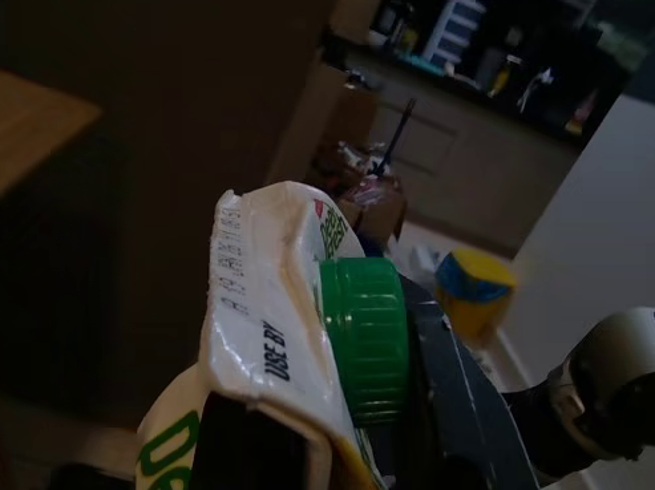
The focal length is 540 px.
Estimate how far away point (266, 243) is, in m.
0.085
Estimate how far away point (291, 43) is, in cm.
87.5
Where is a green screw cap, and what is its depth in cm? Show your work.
Position in the image: (366, 337)
Edges: (358, 259), (376, 424)
Apparent size = √((376 − 358)² + (424 − 259)²) = 166 px
Real size ≈ 2.5 cm
Distance = focal length × real size / apparent size = 540 × 2.5 / 166 = 8.1 cm
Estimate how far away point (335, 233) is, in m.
0.107
